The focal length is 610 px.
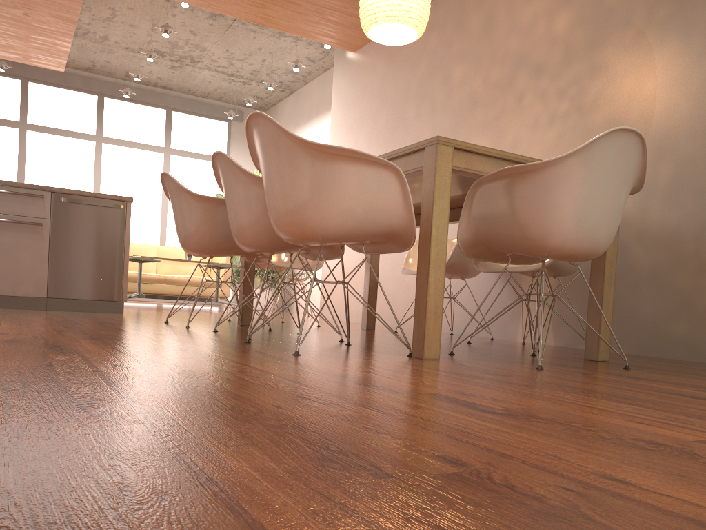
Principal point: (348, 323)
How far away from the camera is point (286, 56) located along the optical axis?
8.06 m

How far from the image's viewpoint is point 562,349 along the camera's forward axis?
3.47 metres

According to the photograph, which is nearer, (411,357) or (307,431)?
(307,431)

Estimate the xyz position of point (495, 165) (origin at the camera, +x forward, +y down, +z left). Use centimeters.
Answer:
(235, -61, -57)

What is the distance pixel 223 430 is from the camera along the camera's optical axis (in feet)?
2.82

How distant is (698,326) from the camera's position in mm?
3079

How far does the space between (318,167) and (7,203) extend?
10.4 feet

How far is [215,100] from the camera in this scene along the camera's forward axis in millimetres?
10072

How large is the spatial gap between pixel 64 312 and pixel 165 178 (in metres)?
1.43

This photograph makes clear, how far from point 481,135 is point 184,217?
2.39 m

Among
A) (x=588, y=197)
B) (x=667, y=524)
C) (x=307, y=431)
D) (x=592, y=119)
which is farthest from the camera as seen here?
(x=592, y=119)

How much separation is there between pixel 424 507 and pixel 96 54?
9.45 m

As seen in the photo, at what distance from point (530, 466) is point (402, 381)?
0.79 meters

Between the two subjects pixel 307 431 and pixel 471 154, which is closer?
pixel 307 431

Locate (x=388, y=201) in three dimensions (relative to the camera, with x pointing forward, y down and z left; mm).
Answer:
(2224, -447, -146)

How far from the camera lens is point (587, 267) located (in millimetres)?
3689

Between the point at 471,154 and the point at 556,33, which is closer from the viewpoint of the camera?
the point at 471,154

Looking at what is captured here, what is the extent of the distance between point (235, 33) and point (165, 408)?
24.7 ft

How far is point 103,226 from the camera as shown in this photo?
459cm

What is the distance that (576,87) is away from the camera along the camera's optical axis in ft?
12.5

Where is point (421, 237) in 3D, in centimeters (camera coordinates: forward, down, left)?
(226, -32, -27)

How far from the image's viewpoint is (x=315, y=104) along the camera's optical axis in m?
8.78

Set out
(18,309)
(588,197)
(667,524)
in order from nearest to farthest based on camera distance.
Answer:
(667,524) < (588,197) < (18,309)
